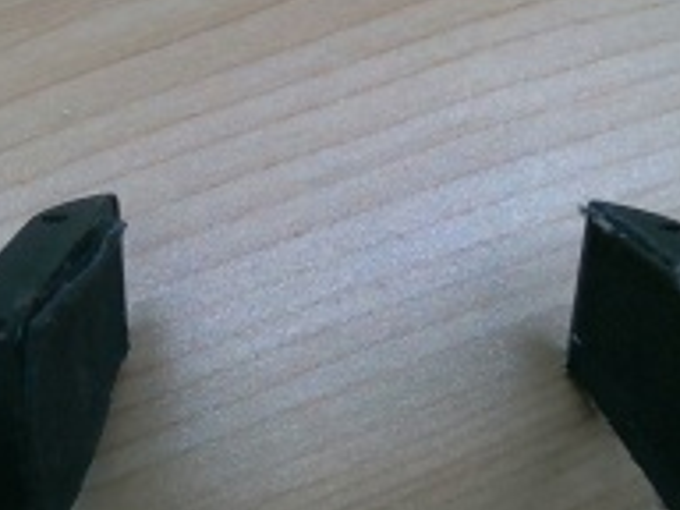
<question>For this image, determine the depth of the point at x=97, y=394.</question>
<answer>roughly 0.081 metres</answer>
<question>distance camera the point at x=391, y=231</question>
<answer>roughly 0.117 metres</answer>
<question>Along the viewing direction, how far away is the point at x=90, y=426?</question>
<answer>roughly 0.079 metres</answer>
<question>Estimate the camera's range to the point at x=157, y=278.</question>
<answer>roughly 0.111 metres</answer>
